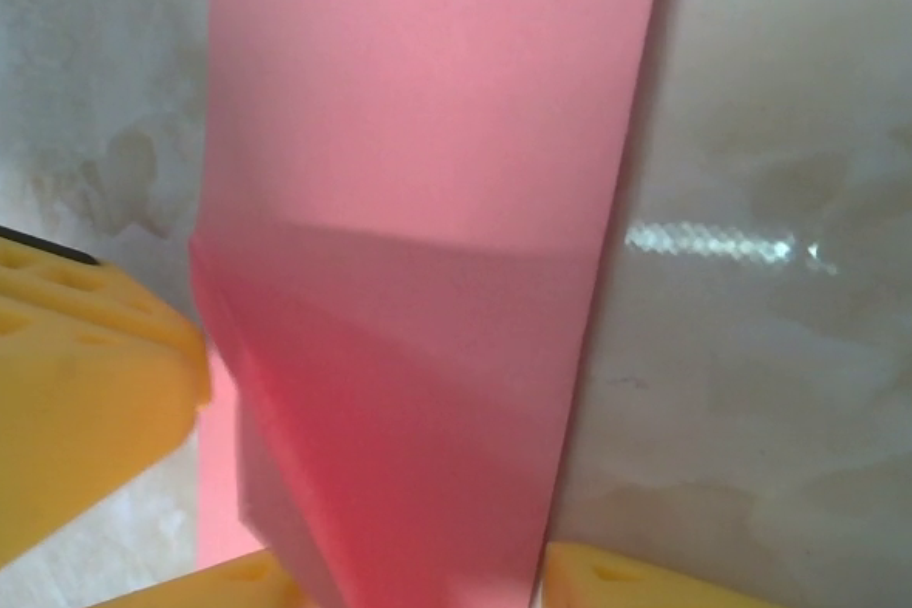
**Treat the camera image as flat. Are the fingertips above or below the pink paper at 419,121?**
Below.

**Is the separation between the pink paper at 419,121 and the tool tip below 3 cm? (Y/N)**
N.

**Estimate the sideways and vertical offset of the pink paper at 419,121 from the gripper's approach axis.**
0.2 cm left; 6.2 cm up.

